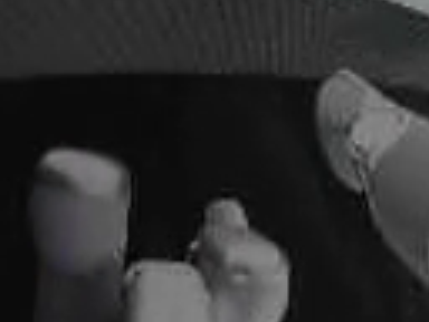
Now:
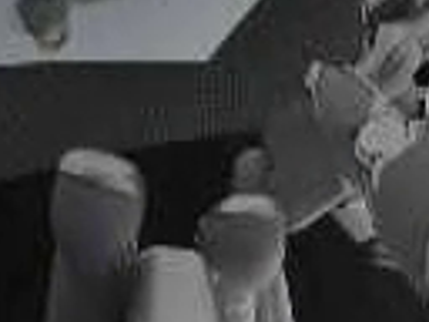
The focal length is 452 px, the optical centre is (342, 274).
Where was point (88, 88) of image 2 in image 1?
[366, 22]
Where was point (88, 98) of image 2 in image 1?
[361, 30]
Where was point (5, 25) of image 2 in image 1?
out of view
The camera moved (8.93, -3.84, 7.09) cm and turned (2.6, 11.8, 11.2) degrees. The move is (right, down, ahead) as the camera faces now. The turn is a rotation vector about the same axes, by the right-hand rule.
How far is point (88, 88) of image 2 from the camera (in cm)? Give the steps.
Match in image 1: (366, 22)
Lens distortion: too large to triangulate
Estimated depth: about 26.3 cm
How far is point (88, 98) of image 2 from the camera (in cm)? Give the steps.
Match in image 1: (361, 30)
Lens distortion: too large to triangulate
Estimated depth: about 27.4 cm
